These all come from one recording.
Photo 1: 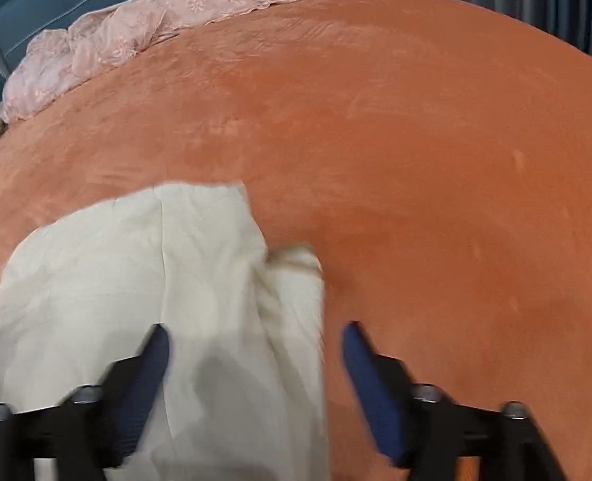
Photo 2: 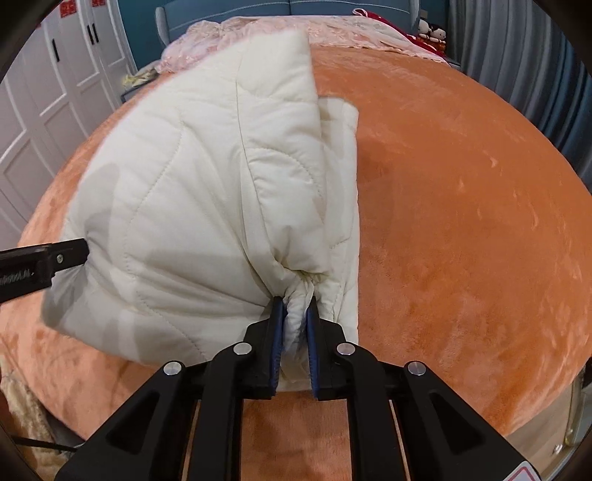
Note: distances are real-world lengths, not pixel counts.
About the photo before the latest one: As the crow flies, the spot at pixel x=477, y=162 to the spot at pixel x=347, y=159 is 124 mm.
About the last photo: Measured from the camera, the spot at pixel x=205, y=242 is 100 mm away.
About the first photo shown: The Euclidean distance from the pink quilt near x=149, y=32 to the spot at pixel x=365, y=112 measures 1029 mm.
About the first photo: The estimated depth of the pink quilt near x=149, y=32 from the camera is 916 mm.
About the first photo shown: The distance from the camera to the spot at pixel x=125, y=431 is 62 mm.
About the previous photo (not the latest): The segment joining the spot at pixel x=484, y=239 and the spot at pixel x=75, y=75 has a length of 1336 mm.
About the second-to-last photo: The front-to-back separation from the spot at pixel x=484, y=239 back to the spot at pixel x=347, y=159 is 85 mm.
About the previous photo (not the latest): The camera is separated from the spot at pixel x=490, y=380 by 149 mm.
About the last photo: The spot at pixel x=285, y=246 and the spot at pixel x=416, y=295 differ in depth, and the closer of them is the spot at pixel x=285, y=246.
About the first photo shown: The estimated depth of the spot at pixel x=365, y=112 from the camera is 343 mm.
